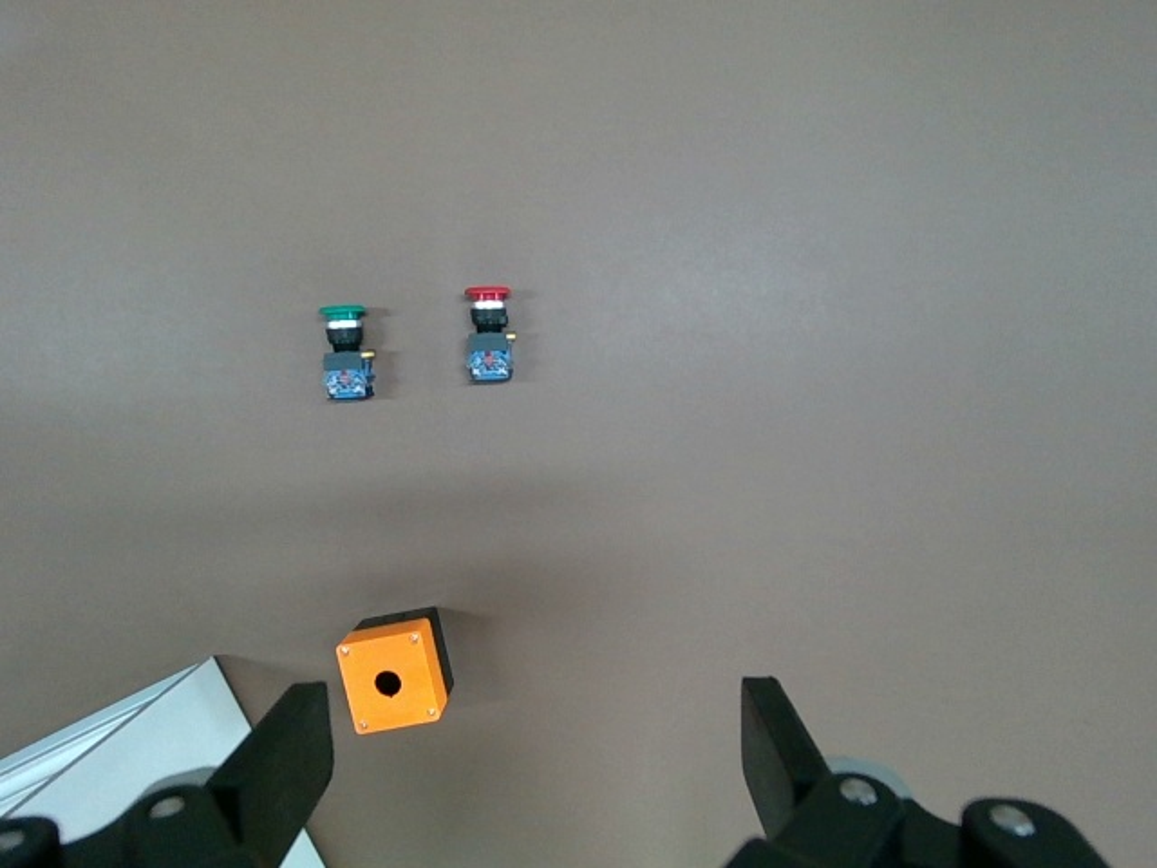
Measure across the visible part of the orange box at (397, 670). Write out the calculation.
Actual size ≈ 8.5 cm
Opposite edges: (343, 682), (446, 661)
Apparent size = sqrt((446 - 343)^2 + (682 - 661)^2) = 105 px
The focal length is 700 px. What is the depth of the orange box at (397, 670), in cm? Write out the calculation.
Depth = focal length * actual size / apparent size = 700 * 8.5 / 105 = 56.7 cm
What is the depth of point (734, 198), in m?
0.592
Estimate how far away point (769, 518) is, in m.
0.620
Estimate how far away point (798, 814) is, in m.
0.103
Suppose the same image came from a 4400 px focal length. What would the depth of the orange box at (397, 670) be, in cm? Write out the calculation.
Depth = focal length * actual size / apparent size = 4400 * 8.5 / 105 = 356.2 cm
